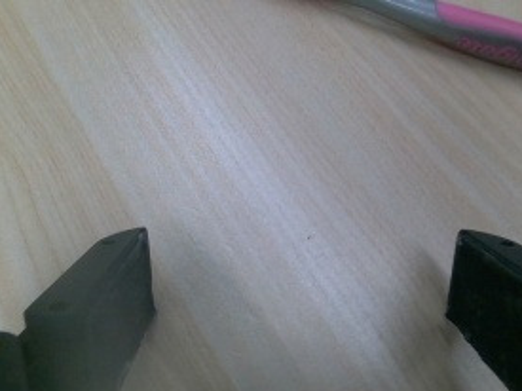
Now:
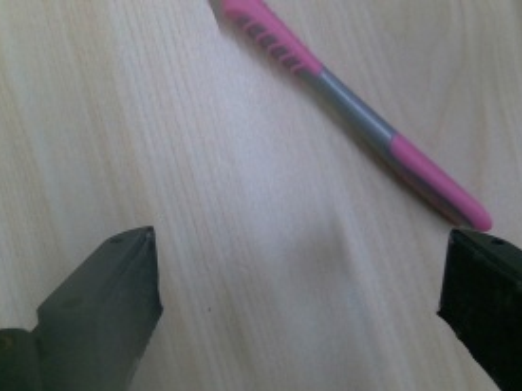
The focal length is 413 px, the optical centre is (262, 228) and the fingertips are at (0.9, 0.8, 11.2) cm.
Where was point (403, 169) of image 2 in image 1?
[461, 35]
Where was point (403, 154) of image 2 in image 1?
[454, 18]
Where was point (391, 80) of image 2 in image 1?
out of view
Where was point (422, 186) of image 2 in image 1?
[490, 45]
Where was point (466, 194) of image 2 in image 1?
out of view
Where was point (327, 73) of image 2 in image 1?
out of view
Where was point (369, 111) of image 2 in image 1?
out of view
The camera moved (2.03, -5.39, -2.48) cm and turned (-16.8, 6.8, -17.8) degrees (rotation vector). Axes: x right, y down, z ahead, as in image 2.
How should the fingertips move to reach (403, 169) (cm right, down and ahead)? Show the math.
In image 1: (461, 35)
Lens distortion: small
Without the rotation = (461, 35) rotated by (16.8, -6.8, 17.8) degrees = (506, -42)
Disparity in y = -42 − 169 = -211 px
Pixels from centre = -42 − 228 = -270 px
Depth = (focal length × move down − pixels from centre × move ahead) / disparity = (413 × (-5.39) − (-270) × (-2.48)) / (-211) = (-2226.07 − 669.6) / (-211) = -2895.67 / (-211) = 13.7 cm
Right of the camera = (x − centre x) × depth / focal length = (403 − 262) × 13.7 / 413 = 4.7 cm
Down from the camera = (y − centre y) × depth / focal length = (169 − 228) × 13.7 / 413 = -2.0 cm
From the fingertips = (right, down, depth) − fingertips = (4.7, -2.0, 13.7) − (0.9, 0.8, 11.2) = (3.8, -2.8, 2.5) cm
Is that point where the fingertips would close? no
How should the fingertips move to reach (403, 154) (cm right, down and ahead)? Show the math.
In image 1: (454, 18)
Lens distortion: small
Without the rotation = (454, 18) rotated by (16.8, -6.8, 17.8) degrees = (508, -66)
Disparity in y = -66 − 154 = -220 px
Pixels from centre = -66 − 228 = -294 px
Depth = (focal length × move down − pixels from centre × move ahead) / disparity = (413 × (-5.39) − (-294) × (-2.48)) / (-220) = (-2226.07 − 729.12) / (-220) = -2955.19 / (-220) = 13.4 cm
Right of the camera = (x − centre x) × depth / focal length = (403 − 262) × 13.4 / 413 = 4.6 cm
Down from the camera = (y − centre y) × depth / focal length = (154 − 228) × 13.4 / 413 = -2.4 cm
From the fingertips = (right, down, depth) − fingertips = (4.6, -2.4, 13.4) − (0.9, 0.8, 11.2) = (3.7, -3.2, 2.2) cm
Is that point where the fingertips would close? no
